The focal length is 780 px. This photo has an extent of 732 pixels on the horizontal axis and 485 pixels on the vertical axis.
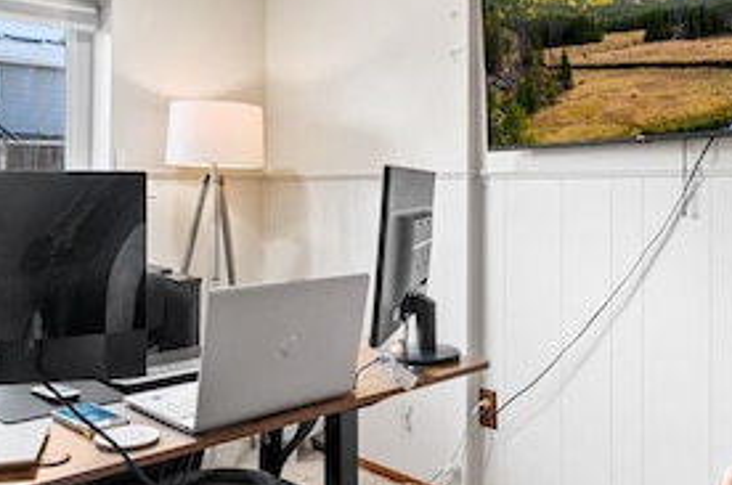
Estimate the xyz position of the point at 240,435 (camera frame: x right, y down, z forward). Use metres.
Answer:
(-0.24, 0.35, 1.47)

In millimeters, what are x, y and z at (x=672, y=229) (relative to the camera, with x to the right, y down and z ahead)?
(975, -51, 2559)

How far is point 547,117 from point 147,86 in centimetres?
182

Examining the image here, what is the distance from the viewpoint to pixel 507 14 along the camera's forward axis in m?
2.87

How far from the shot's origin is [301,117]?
3779 mm

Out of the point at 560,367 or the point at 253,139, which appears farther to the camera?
the point at 253,139

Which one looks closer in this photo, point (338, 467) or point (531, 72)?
point (338, 467)

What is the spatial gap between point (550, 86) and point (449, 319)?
100cm

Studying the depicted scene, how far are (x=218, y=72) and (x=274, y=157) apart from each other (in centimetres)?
51

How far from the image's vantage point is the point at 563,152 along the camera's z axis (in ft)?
9.30

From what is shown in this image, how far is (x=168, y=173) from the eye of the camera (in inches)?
141

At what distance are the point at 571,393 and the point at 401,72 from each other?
1455 millimetres

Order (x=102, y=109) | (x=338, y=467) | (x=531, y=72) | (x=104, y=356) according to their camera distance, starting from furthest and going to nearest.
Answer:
(x=102, y=109), (x=531, y=72), (x=338, y=467), (x=104, y=356)

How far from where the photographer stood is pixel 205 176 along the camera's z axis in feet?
12.1

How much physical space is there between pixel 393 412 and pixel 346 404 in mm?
1782

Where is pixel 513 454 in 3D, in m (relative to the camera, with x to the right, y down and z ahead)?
(0.54, 0.78, 3.04)

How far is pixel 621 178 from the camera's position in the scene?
8.75 feet

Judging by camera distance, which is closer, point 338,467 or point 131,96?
point 338,467

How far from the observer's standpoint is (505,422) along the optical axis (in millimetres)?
3051

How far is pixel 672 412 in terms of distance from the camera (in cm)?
260

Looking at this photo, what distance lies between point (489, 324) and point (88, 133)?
1.97 metres

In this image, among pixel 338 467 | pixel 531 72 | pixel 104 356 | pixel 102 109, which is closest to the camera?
pixel 104 356

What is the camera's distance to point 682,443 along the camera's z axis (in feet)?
8.48
